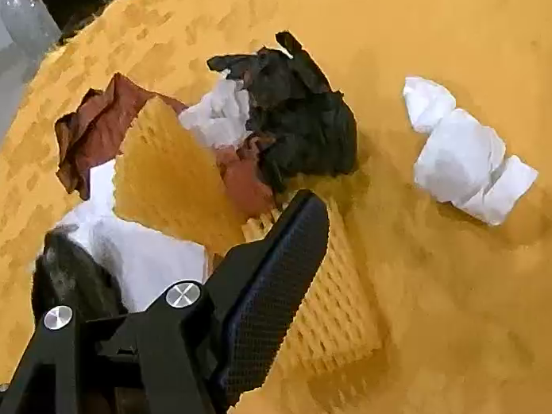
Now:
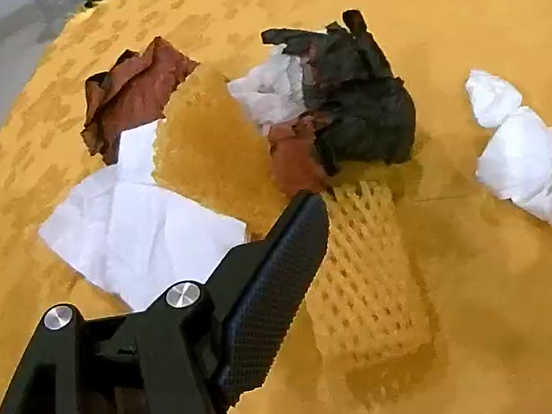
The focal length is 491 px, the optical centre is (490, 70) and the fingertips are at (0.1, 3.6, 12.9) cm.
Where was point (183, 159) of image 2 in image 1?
[142, 191]
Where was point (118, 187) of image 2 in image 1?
[94, 222]
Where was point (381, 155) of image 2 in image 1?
[327, 169]
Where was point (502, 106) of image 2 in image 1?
[436, 111]
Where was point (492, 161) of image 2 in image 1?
[427, 167]
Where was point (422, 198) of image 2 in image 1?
[370, 207]
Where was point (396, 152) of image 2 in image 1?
[341, 165]
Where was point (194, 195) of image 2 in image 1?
[155, 224]
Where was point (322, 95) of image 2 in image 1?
[263, 117]
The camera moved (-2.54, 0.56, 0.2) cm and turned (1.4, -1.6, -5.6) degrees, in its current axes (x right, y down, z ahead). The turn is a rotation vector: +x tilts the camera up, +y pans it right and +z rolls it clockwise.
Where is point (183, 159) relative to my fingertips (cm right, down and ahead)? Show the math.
Same point in image 1: (142, 191)
Lens distortion: too large to triangulate
Estimated depth ≈ 16.5 cm
Right of the camera ≈ -12.2 cm
Down from the camera ≈ 3.5 cm
From the fingertips = (right, down, depth) - fingertips = (-12.2, 3.5, 16.5) - (0.1, 3.6, 12.9) = (-12.3, -0.1, 3.6) cm
Between the fingers? no
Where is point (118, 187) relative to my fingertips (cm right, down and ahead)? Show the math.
Same point in image 1: (94, 222)
Lens distortion: too large to triangulate
Estimated depth ≈ 18.5 cm
Right of the camera ≈ -18.3 cm
Down from the camera ≈ 5.8 cm
From the fingertips = (right, down, depth) - fingertips = (-18.3, 5.8, 18.5) - (0.1, 3.6, 12.9) = (-18.4, 2.2, 5.6) cm
Between the fingers? no
